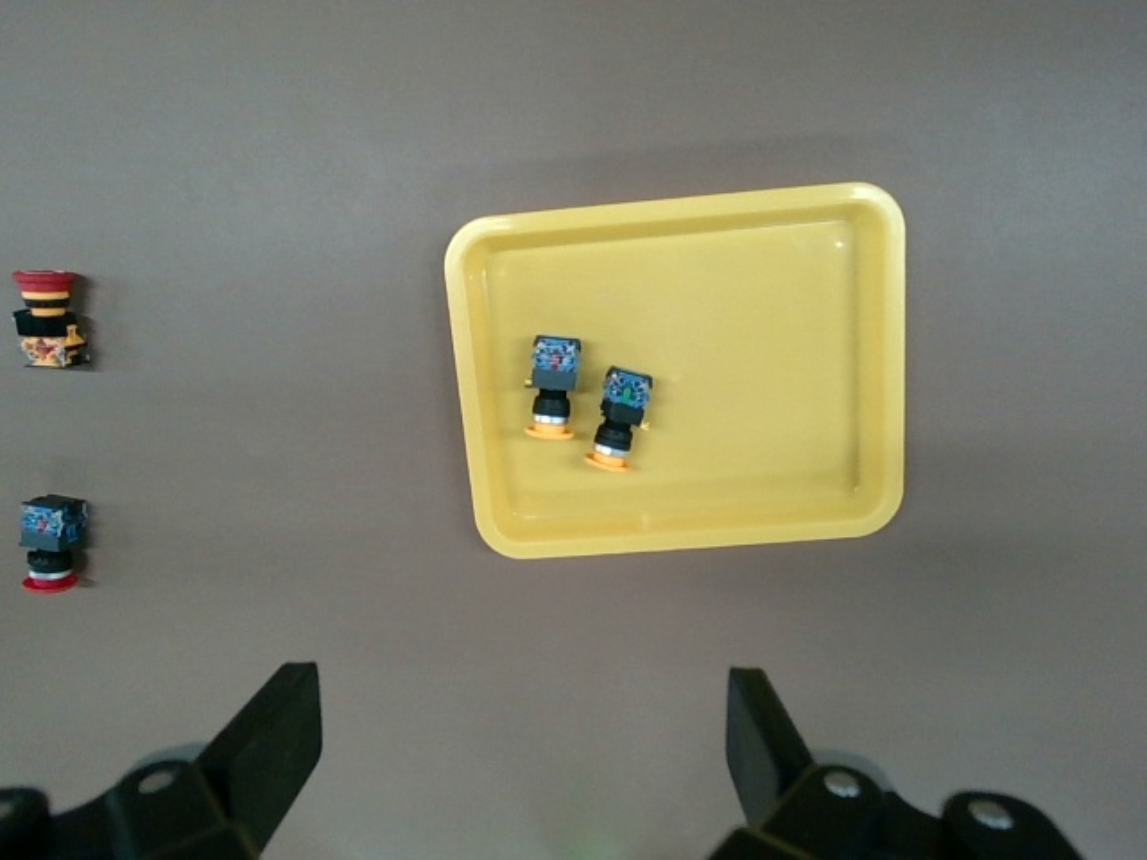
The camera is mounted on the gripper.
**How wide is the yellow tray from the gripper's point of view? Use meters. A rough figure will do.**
0.33 metres

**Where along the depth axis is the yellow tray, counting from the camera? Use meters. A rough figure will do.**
0.53 metres

